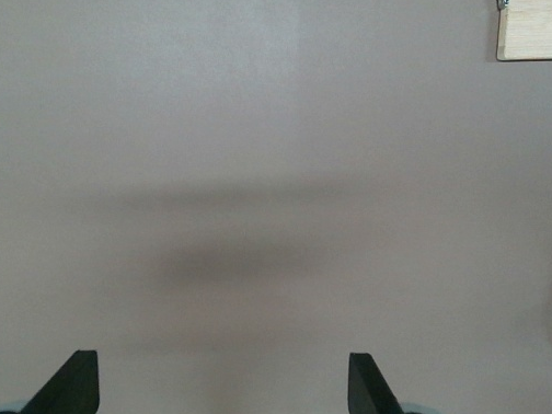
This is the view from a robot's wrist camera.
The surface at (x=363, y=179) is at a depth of 56.4cm.
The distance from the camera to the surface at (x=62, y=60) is 48.7cm.
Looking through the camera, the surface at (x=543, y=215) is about 60.4cm away.
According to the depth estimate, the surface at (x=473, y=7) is 52.1cm from the camera.
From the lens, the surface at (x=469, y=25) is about 52.7cm away.
